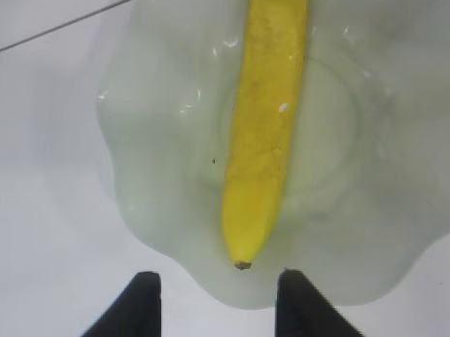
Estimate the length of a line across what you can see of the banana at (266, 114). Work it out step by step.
Actual size ≈ 3.7 cm
Edge pixels: (234, 111), (295, 118)
Size in the image = √((295 - 234)² + (118 - 111)²) = 61 px
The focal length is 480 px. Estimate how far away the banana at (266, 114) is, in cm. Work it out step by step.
Distance from the camera = focal length × actual size / size in the image = 480 × 3.7 / 61 = 29.1 cm
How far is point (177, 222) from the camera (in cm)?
28.7
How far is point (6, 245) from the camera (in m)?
0.348
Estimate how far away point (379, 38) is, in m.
0.291
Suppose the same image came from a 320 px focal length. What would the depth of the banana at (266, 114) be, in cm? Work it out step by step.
Distance from the camera = focal length × actual size / size in the image = 320 × 3.7 / 61 = 19.4 cm
